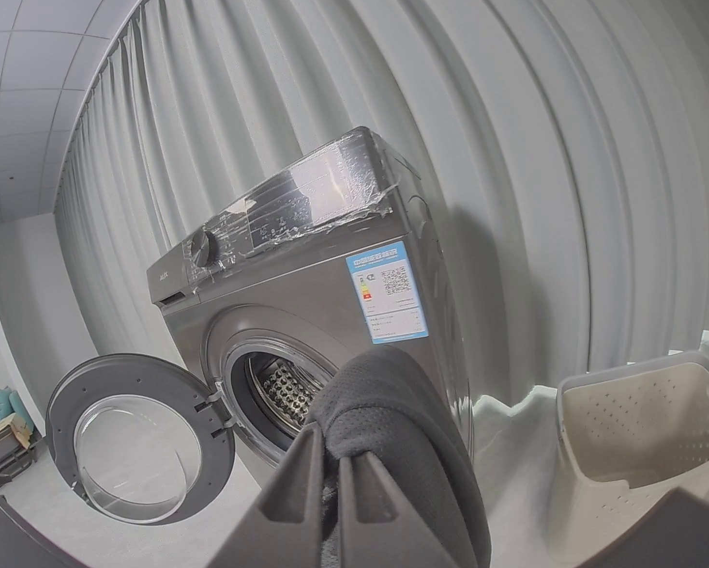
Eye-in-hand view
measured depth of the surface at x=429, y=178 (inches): 29.5
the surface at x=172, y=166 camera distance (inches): 39.5
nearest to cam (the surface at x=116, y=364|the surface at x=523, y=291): surface at x=116, y=364
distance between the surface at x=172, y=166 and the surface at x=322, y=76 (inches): 33.9
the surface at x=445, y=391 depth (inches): 11.4
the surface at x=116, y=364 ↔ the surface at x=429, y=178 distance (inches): 37.6
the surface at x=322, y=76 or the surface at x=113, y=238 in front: surface at x=322, y=76
